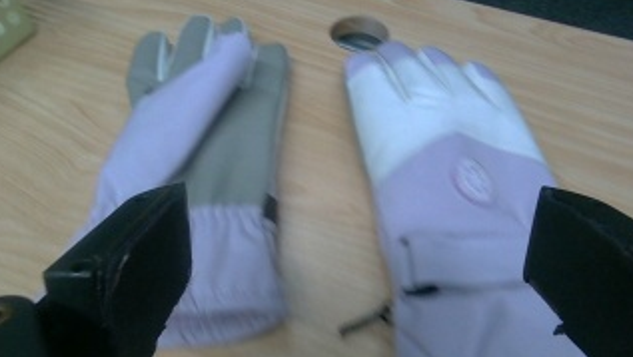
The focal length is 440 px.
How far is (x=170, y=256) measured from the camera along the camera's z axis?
86mm

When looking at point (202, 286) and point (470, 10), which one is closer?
point (202, 286)

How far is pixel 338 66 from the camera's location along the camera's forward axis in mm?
343

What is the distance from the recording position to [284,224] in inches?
10.14

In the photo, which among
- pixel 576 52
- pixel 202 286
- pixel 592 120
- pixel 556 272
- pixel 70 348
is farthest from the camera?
pixel 576 52

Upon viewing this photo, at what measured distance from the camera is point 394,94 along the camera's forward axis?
10.74 inches

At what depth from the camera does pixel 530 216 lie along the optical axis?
229 mm

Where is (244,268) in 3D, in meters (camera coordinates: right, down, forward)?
(-0.035, 0.044, 0.211)

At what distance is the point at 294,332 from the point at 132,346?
16.1 centimetres

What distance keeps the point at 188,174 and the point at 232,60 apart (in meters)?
0.076

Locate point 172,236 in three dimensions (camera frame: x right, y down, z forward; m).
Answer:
(-0.029, 0.012, 0.087)

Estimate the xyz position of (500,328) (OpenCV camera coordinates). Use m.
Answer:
(0.082, 0.067, 0.191)

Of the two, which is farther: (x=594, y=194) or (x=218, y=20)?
(x=218, y=20)

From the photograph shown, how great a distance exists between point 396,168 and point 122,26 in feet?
0.902

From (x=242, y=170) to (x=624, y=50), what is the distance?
1.080 feet

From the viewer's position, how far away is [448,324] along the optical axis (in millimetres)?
196

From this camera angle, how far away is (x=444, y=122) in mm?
254

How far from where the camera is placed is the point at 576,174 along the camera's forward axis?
281 millimetres

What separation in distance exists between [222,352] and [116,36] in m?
0.279

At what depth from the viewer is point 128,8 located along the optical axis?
38.6cm

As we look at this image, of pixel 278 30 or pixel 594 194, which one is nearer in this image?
pixel 594 194

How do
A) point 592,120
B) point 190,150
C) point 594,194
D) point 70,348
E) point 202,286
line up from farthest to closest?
point 592,120
point 594,194
point 190,150
point 202,286
point 70,348

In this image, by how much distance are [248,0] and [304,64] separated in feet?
0.335
